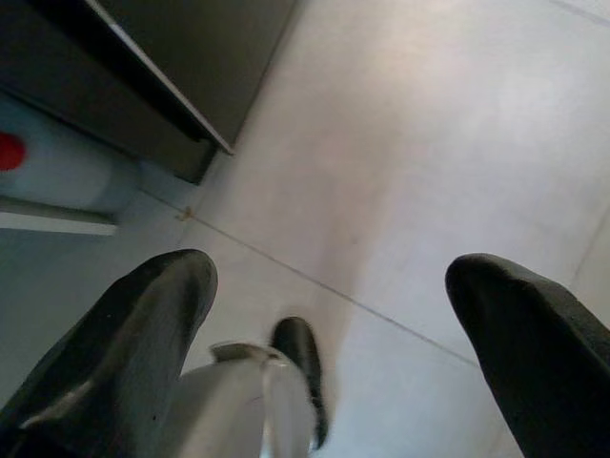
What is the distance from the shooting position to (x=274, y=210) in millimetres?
615

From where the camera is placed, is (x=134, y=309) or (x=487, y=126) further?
(x=487, y=126)

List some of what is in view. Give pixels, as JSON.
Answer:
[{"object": "jug", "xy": [57, 172]}]

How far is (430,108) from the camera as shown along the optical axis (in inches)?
23.74

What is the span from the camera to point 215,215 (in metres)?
0.624

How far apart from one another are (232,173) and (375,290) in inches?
11.68

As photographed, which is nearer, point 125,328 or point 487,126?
point 125,328

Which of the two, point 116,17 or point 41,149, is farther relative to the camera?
point 41,149

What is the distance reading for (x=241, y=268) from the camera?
0.618 meters

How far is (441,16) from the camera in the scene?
2.006ft

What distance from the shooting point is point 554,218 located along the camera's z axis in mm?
583

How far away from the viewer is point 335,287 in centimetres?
60.4

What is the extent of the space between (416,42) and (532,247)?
37.2 centimetres

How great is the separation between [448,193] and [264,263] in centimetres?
31.1

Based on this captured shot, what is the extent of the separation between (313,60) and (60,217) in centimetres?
43.9

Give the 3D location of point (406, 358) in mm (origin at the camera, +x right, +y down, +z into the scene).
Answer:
(157, 205, 590)

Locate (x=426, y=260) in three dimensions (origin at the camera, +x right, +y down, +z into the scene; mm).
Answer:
(189, 53, 594)

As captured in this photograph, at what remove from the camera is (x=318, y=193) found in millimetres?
610
